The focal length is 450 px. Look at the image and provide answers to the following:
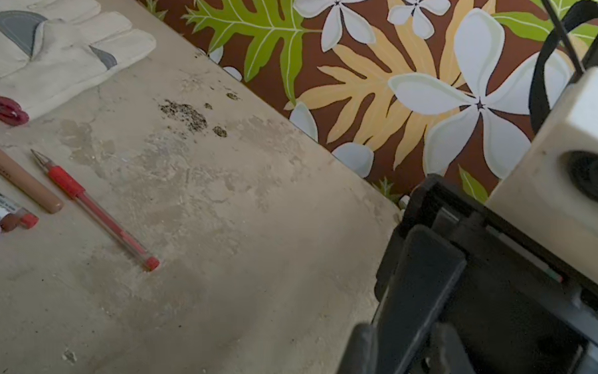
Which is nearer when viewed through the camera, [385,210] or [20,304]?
[20,304]

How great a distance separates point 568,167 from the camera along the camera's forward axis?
0.100 metres

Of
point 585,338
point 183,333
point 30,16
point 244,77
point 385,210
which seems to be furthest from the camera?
point 244,77

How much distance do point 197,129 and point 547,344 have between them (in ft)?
1.590

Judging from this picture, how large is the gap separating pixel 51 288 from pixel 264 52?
1.627ft

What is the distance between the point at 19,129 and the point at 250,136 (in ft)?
0.796

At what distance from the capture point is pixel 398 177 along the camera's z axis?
2.444 ft

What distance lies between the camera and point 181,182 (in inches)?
19.40

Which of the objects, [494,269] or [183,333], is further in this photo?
[183,333]

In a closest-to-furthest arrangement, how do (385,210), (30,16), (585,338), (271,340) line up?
(585,338) < (271,340) < (30,16) < (385,210)

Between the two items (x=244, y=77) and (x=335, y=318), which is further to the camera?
(x=244, y=77)

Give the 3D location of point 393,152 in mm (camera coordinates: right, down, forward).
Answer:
(160, -53, 732)

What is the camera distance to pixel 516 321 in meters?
0.143

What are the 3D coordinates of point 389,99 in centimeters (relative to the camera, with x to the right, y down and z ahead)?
(14.7, -13.2, 70.1)

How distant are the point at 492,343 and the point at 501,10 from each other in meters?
0.566

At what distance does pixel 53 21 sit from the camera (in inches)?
21.12

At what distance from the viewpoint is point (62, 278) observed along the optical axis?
14.52 inches

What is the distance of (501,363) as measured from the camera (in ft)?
0.499

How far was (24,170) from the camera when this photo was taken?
1.325 feet

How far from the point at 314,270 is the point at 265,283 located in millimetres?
66

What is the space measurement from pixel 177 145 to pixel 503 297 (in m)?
0.440

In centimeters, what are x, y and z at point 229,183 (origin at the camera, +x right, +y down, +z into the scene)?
(-7.0, -0.8, 52.9)

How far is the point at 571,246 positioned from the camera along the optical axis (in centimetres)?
14.0
